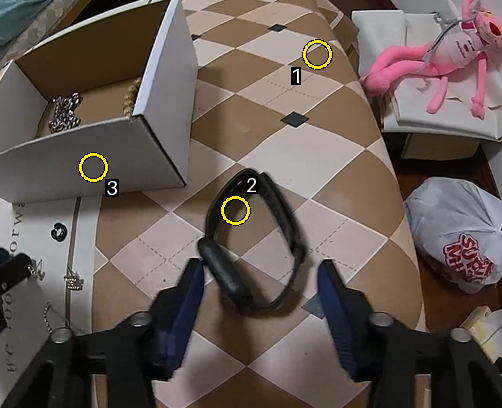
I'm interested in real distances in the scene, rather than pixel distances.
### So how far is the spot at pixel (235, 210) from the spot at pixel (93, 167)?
About 87 millimetres.

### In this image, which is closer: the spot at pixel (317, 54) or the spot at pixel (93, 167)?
The spot at pixel (93, 167).

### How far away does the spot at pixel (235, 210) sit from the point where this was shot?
About 161 millimetres.

